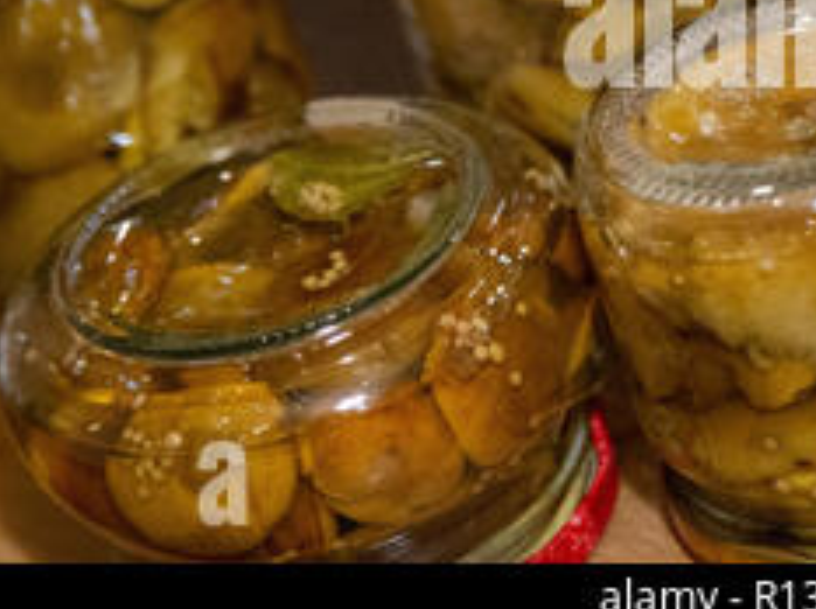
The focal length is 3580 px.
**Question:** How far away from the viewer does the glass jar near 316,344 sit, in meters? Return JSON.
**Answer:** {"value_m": 0.548}

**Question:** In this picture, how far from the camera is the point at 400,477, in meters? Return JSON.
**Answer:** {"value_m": 0.551}

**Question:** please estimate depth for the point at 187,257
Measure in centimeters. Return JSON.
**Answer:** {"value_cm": 57.3}

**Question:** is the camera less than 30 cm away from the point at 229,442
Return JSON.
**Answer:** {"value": false}

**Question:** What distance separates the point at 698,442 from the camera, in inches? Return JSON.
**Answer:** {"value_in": 21.6}

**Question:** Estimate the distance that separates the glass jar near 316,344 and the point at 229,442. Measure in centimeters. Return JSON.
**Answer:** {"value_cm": 2.0}

